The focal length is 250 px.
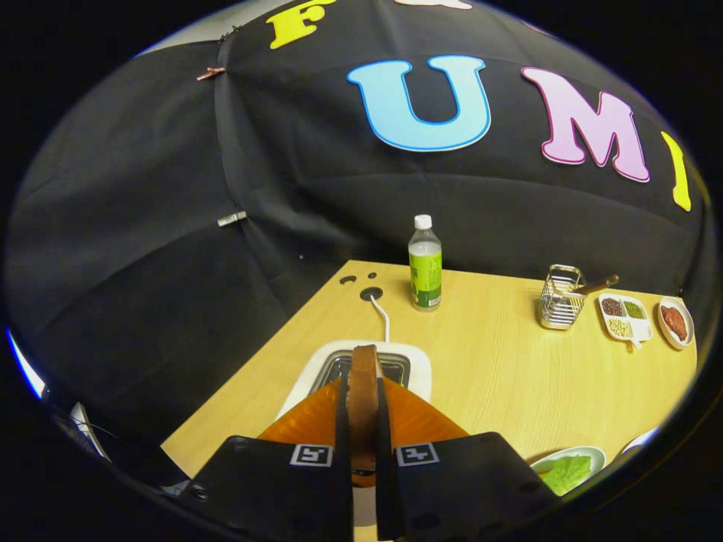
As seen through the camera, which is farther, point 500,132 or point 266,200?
point 266,200

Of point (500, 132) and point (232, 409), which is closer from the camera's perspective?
point (232, 409)

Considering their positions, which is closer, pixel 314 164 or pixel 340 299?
pixel 340 299

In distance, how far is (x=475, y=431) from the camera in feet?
0.760

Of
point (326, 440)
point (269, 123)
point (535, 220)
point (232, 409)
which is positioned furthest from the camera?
point (269, 123)

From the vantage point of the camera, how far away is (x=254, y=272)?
0.824 m

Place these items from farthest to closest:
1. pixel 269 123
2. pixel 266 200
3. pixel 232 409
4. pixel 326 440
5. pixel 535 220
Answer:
pixel 266 200 → pixel 269 123 → pixel 535 220 → pixel 232 409 → pixel 326 440

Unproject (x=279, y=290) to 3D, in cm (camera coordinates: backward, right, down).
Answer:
(-90.6, -31.3, 8.2)

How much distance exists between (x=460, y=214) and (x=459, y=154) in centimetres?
16.7

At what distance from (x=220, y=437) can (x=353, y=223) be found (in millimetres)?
674

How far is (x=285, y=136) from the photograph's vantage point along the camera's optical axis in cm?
60.3

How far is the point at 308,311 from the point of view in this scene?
1.793ft

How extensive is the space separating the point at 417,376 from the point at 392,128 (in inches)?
22.50

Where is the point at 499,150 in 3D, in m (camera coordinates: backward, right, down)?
(-0.410, 0.295, -0.304)

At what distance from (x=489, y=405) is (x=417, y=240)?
1.104 feet

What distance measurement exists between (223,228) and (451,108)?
0.762 meters

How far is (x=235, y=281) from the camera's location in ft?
2.491

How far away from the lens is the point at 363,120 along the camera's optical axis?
0.499 m

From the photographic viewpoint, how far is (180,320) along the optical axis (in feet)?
1.933

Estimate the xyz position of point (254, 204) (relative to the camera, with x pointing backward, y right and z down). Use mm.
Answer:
(-755, -360, -262)

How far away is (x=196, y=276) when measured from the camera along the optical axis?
0.641 metres

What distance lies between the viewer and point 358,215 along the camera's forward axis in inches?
26.56

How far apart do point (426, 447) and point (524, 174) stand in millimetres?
578
